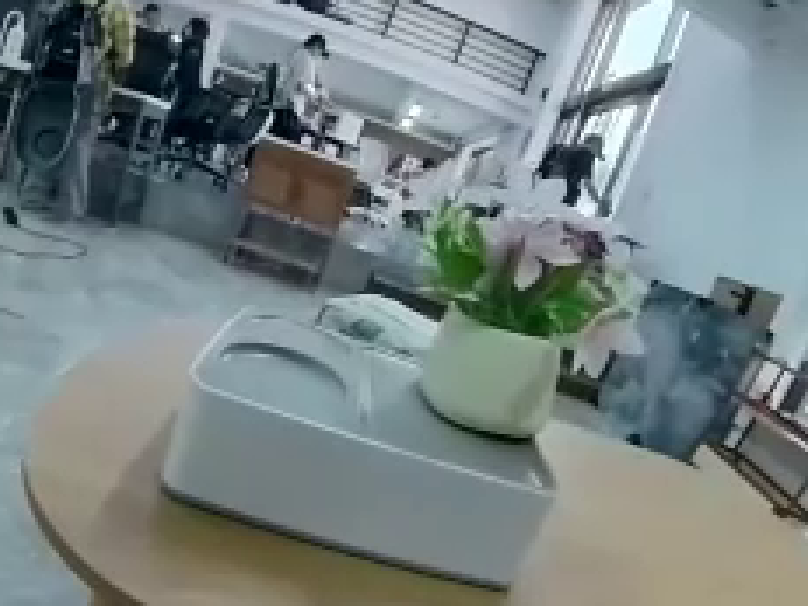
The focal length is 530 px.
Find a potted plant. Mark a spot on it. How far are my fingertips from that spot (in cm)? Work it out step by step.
Where the fingertips would meet: pixel (415, 594), depth ≈ 11.0 cm
Potted plant: pixel (494, 362), depth ≈ 38.3 cm
Ahead = object depth - fingertip depth = 38.3 - 11.0 = 27.3 cm
Right of the fingertips ≈ 7.7 cm
Down from the fingertips ≈ -4.5 cm
Straight-line distance = √(ahead² + right² + down²) = √(27.3² + 7.7² + (-4.5)²) = 28.7 cm
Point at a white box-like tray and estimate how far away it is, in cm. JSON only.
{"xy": [362, 450], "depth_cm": 31.3}
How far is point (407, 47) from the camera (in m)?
4.686
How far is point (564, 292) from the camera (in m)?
0.385
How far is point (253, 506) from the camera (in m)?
0.322
